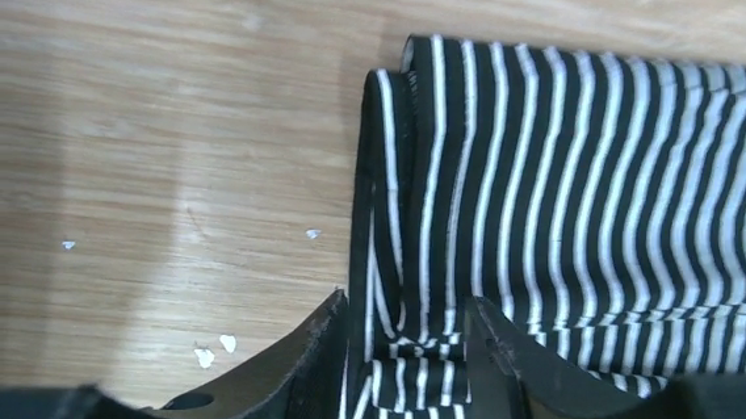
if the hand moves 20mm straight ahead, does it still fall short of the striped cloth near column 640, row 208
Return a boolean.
true
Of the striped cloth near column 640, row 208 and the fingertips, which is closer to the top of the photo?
the striped cloth near column 640, row 208
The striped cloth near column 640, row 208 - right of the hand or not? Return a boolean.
true
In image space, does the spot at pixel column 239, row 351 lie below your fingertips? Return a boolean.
true
